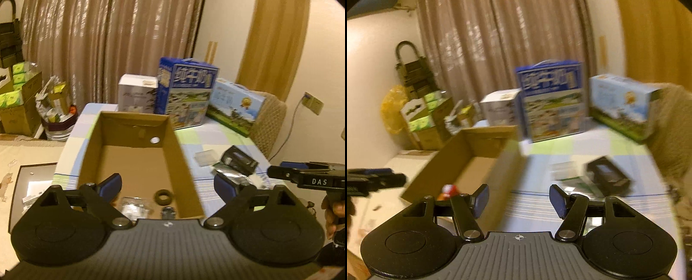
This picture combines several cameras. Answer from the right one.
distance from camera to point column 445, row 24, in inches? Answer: The depth is 50.0 inches.
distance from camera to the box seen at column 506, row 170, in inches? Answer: The depth is 16.3 inches.
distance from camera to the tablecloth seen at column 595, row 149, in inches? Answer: The depth is 20.6 inches.
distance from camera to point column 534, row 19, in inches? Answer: The depth is 44.6 inches.
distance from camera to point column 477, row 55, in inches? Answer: The depth is 57.1 inches.
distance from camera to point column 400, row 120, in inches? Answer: The depth is 49.3 inches.
